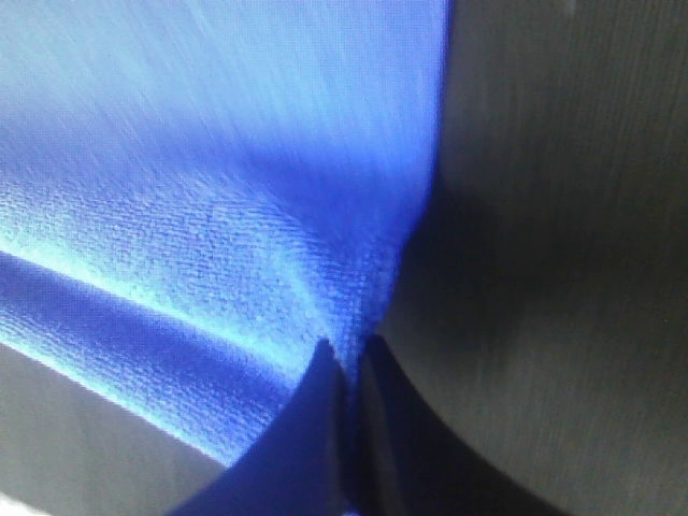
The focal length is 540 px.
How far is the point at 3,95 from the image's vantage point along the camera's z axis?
0.181 meters

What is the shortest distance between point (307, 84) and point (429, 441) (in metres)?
0.090

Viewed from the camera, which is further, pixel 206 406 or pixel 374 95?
pixel 206 406

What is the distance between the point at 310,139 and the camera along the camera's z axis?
0.139 metres

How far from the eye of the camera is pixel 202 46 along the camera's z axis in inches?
5.62

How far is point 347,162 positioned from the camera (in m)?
0.137

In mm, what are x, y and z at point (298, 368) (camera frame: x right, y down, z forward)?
(-13, 37, 155)

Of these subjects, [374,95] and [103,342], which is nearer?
[374,95]

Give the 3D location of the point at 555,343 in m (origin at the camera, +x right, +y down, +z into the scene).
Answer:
(0.051, 0.025, 0.132)

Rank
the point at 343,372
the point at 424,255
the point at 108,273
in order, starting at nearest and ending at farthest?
the point at 343,372 < the point at 424,255 < the point at 108,273

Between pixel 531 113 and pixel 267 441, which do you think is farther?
pixel 531 113

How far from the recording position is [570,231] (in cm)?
12.0

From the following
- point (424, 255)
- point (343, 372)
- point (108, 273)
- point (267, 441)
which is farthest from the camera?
point (108, 273)

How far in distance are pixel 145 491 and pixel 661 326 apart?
224mm

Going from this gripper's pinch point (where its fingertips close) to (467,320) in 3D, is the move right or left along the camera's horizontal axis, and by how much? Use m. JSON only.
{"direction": "right", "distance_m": 0.032}

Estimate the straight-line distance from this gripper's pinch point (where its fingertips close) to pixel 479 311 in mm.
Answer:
40

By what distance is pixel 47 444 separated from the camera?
27.1 centimetres

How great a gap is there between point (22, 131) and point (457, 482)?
0.182m

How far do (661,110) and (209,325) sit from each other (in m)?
0.132

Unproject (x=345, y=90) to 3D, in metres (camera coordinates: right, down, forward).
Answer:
(0.000, -0.036, 0.130)

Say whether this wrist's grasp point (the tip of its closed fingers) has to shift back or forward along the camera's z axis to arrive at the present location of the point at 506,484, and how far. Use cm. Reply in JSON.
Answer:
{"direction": "back", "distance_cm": 5.5}

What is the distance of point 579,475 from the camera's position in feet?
0.471

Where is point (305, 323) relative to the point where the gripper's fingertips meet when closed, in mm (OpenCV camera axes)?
(-11, -8, 31)

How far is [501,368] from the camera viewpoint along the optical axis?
0.462 feet

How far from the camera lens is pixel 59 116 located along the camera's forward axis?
0.570ft

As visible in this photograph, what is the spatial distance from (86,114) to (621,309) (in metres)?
0.160

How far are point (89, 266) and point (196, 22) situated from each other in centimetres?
9.2
